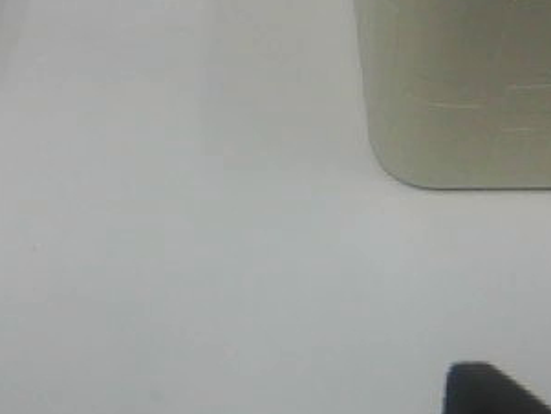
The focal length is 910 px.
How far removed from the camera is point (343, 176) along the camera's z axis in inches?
18.73

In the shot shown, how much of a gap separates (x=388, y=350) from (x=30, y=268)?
17.3 cm

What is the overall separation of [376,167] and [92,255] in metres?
0.153

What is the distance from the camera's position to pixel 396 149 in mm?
454

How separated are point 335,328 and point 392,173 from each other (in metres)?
0.096

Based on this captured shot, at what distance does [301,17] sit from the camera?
1.825 ft

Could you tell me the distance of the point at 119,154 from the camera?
482mm

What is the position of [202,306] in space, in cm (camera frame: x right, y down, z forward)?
(-3.4, 4.6, 42.3)

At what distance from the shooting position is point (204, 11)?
1.831ft

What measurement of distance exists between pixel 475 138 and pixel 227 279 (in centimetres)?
13.2

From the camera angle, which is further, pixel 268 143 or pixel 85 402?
pixel 268 143

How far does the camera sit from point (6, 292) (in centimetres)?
42.5

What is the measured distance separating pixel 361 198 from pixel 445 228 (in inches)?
1.70

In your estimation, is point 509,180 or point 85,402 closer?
point 85,402

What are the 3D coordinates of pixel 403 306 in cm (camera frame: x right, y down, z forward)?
(5.8, 4.5, 42.5)

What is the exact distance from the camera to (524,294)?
430 millimetres

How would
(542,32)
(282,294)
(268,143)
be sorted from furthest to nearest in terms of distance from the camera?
(268,143) → (282,294) → (542,32)

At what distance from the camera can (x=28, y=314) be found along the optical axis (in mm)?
418

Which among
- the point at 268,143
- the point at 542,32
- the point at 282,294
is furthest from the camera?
the point at 268,143

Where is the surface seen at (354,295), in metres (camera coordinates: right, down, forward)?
(0.036, 0.041, 0.429)

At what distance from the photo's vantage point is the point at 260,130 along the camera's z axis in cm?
49.6

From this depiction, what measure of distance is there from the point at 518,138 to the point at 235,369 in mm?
167
